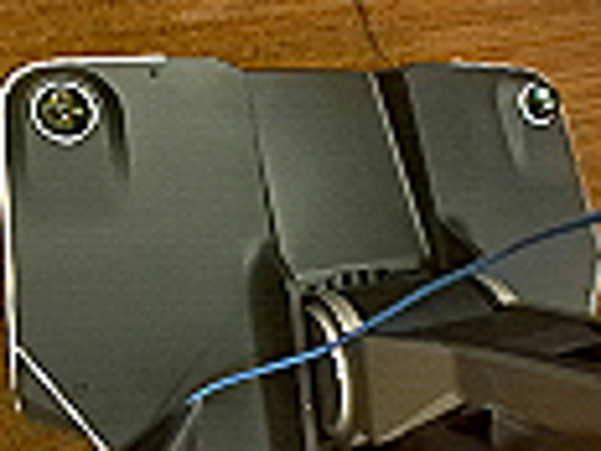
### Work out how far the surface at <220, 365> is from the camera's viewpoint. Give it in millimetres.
about 398 mm

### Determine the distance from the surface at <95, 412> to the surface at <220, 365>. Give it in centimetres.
about 10.4 cm

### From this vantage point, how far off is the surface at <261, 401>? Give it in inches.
about 15.3 in

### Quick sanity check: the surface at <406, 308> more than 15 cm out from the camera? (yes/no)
yes

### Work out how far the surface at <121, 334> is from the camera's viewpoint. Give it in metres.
about 0.381 m

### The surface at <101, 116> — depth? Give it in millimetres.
about 406 mm

